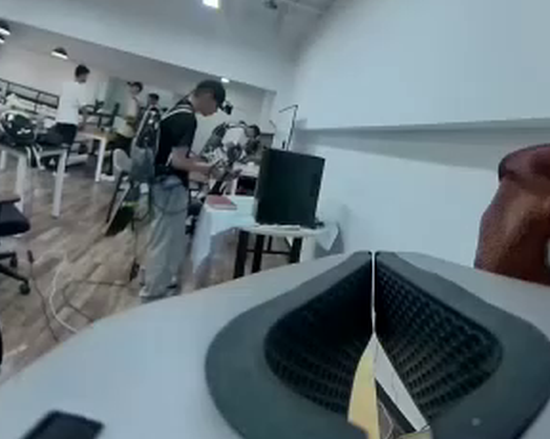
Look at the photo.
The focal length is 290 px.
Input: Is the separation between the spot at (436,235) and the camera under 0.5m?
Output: nope
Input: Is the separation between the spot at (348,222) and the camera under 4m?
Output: yep
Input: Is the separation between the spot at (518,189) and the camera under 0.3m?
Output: yep
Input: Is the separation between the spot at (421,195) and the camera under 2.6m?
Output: yep
